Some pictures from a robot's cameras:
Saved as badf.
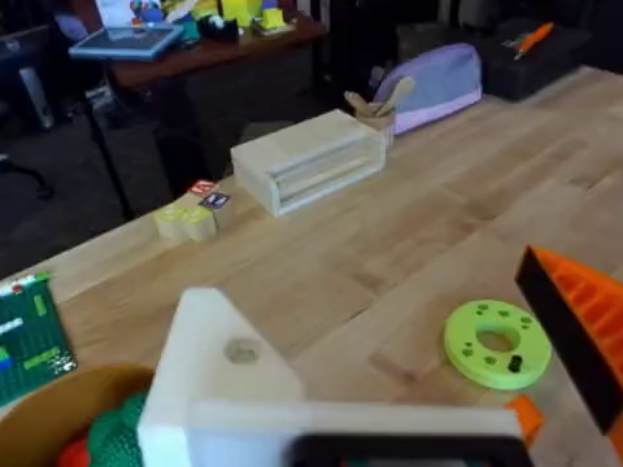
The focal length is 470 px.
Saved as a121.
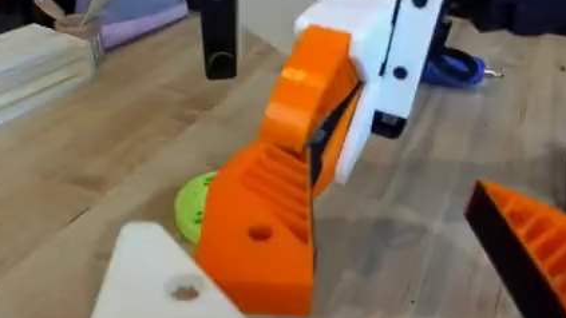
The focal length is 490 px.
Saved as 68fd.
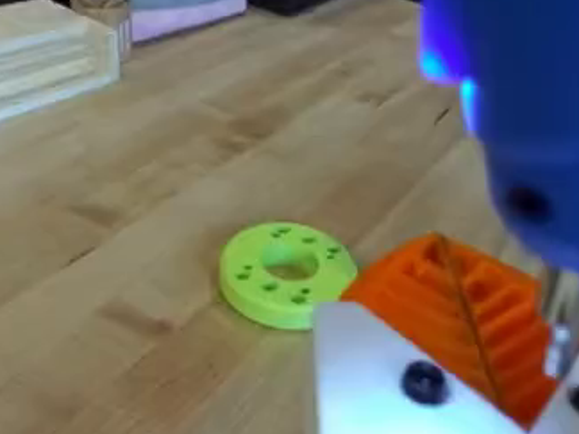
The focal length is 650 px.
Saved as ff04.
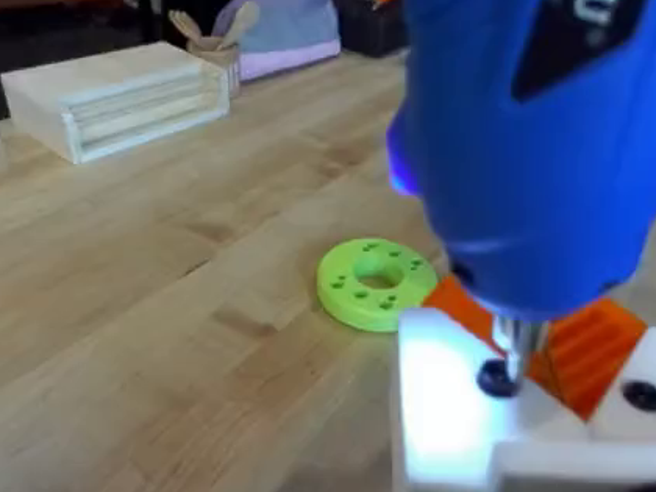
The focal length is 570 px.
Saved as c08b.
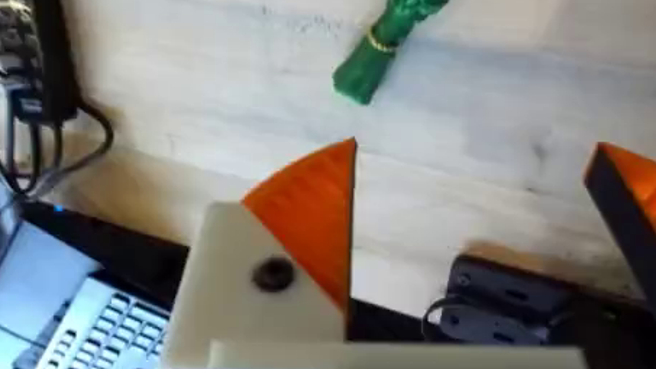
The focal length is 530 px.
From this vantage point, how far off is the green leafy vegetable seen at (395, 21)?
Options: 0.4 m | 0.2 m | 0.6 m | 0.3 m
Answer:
0.3 m
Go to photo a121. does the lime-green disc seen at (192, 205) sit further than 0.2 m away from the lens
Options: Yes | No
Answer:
Yes
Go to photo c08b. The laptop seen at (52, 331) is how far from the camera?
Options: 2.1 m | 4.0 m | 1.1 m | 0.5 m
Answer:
0.5 m
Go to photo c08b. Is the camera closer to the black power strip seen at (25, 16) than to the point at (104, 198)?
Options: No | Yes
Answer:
Yes
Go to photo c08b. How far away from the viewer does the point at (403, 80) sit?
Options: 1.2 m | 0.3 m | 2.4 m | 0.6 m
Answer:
0.3 m
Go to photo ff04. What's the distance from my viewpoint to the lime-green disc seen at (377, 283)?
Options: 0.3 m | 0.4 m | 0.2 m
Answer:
0.4 m
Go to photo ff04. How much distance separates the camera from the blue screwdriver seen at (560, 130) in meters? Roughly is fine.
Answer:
0.1 m
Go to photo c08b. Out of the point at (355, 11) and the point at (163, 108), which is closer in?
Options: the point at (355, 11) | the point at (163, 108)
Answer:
the point at (355, 11)
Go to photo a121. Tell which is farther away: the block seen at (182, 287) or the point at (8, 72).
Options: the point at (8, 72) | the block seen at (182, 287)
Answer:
the point at (8, 72)
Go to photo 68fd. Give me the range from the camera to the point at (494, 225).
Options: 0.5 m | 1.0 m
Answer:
0.5 m
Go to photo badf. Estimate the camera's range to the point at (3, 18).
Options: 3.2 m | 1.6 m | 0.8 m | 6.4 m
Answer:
3.2 m
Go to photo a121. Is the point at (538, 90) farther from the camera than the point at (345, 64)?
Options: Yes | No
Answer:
Yes
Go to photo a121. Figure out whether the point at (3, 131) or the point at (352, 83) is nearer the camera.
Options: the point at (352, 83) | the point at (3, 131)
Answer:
the point at (352, 83)
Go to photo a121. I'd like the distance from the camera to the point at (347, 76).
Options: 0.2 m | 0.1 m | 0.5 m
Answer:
0.2 m
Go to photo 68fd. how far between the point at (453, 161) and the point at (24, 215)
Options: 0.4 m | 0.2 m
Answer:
0.4 m
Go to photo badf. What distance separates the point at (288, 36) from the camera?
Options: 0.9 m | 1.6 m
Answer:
1.6 m
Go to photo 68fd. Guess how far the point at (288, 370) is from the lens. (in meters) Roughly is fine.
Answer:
0.4 m
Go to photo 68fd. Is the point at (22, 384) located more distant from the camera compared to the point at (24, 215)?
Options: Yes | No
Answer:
No
